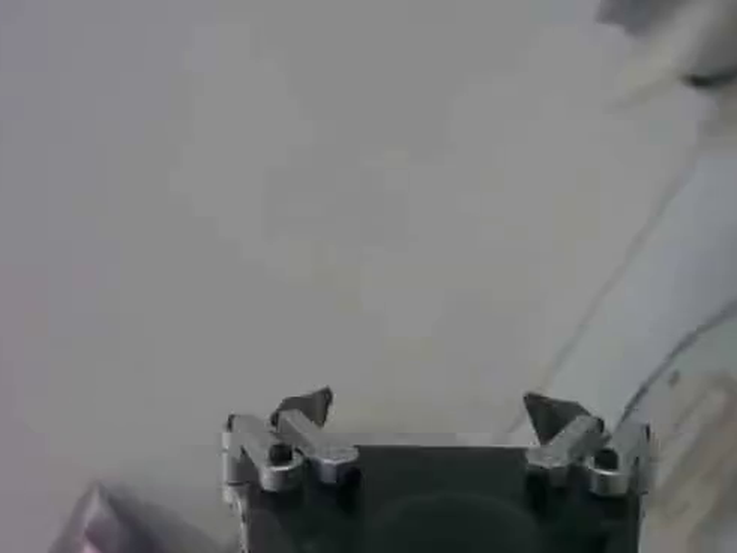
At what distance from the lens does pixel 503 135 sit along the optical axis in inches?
23.42

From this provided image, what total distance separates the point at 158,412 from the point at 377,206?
42.9 centimetres

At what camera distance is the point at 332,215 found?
64.1cm

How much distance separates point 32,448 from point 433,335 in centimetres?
61.9

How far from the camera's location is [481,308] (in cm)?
62.9

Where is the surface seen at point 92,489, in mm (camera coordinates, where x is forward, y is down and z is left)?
(757, 314, 406)

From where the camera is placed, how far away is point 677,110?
562mm

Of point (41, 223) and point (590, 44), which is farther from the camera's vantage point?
point (41, 223)

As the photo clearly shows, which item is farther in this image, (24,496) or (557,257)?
(24,496)

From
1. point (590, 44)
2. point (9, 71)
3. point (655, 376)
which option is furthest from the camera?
point (9, 71)

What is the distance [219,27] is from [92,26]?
15.8 cm

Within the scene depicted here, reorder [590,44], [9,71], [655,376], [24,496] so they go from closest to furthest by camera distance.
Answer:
[655,376], [590,44], [9,71], [24,496]

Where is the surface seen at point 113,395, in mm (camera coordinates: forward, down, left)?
(731, 170, 362)

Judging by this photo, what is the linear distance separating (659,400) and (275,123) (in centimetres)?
51.7

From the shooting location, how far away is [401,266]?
63.7 centimetres

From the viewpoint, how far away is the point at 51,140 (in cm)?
66.1

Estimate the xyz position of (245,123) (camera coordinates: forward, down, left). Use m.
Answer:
(0.631, -0.190, 0.153)

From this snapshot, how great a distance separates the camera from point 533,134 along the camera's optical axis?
0.59m

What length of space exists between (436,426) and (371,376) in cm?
11.0

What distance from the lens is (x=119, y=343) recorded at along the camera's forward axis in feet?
2.35

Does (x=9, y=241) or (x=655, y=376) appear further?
(x=9, y=241)

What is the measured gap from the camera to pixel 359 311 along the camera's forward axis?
2.148 feet

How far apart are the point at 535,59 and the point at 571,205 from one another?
0.18 metres
